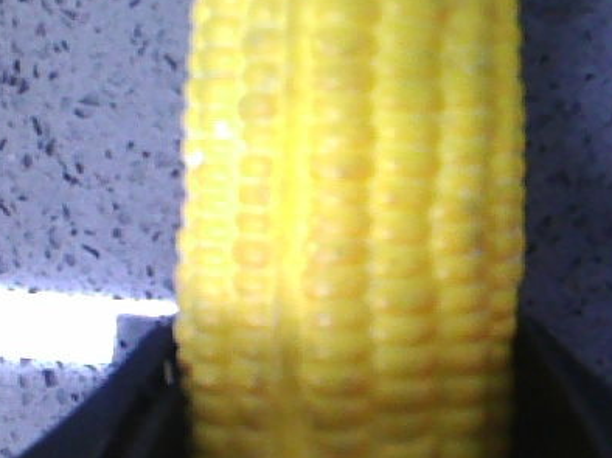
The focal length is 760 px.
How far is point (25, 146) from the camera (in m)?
0.142
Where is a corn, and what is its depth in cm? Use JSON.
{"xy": [351, 239], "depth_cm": 8.4}
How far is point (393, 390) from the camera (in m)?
0.084
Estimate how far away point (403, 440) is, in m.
0.084
